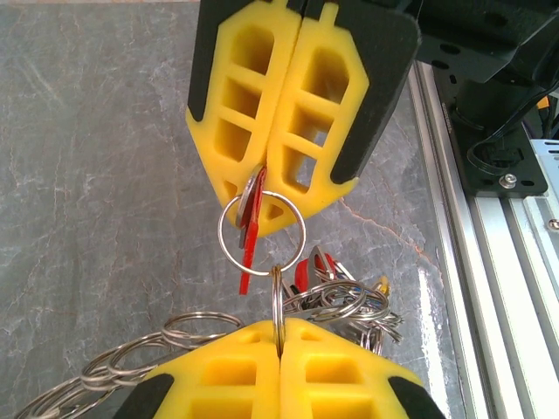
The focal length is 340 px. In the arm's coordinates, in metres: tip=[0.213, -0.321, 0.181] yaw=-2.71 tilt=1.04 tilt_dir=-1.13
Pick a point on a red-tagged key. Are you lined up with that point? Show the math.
Red-tagged key: at (251, 236)
Going straight down, the gripper lands at: (289, 397)
Offset right in the image ≈ -0.007 m
Offset up in the image ≈ 0.023 m
Image right, in the arm's axes = (cos(yaw), sin(yaw)) = (cos(-2.71), sin(-2.71)) = (-0.908, -0.418)
Image up, in the arm's axes = (-sin(yaw), cos(yaw)) = (0.418, -0.908)
Move = offset right · image right + offset up · image up = -0.007 · (-0.908, -0.418) + 0.023 · (0.418, -0.908) = (0.016, -0.018) m
Target = tip + move = (0.213, -0.321) + (0.016, -0.018) = (0.229, -0.339) m
Distance to move = √(0.016² + (-0.018)²) = 0.024 m
Lined up (within 0.02 m)? 0.024 ≥ 0.02, so no
